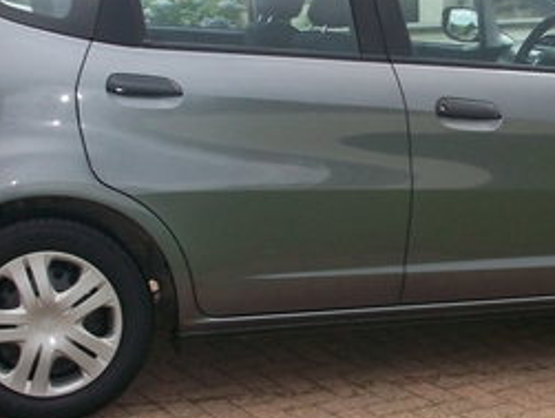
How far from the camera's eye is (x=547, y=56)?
16.2 feet

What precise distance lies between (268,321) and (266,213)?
16.1 inches

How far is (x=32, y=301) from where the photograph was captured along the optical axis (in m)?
4.39

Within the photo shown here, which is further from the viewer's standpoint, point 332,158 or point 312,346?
point 312,346

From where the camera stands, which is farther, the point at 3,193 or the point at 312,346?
the point at 312,346

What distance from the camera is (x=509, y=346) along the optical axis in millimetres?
5535

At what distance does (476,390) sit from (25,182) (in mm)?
1867

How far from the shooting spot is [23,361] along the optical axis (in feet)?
14.6

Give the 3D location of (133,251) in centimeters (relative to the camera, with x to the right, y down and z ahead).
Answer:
(-51, 15, 471)

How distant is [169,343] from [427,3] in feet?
6.15

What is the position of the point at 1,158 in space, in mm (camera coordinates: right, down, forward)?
(-906, -168, 4329)

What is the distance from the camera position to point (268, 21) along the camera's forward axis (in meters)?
4.64

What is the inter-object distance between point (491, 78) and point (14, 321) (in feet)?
6.32

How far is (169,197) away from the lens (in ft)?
14.7

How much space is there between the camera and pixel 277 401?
4884 mm

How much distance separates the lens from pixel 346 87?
15.2ft

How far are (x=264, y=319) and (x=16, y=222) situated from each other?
94 cm

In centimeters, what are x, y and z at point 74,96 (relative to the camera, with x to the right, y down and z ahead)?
(-68, -38, 439)

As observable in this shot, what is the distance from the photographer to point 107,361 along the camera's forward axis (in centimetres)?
451

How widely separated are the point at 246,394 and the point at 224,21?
141 centimetres
